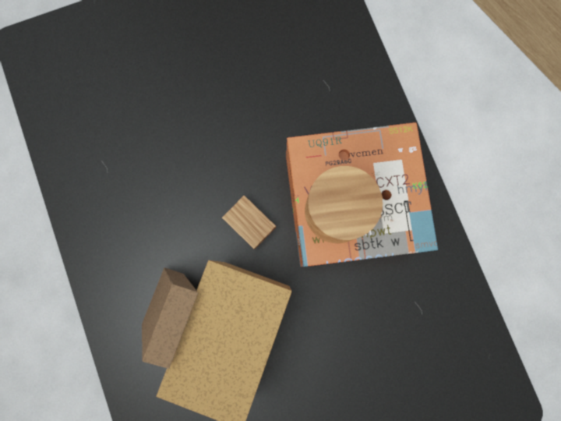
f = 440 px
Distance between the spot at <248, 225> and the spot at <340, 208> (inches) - 4 inches
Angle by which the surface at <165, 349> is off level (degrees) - 19 degrees
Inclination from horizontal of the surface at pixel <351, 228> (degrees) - 0 degrees
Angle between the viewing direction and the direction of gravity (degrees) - 8 degrees
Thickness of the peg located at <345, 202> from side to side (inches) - 2 inches
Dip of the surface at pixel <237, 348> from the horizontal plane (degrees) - 0 degrees
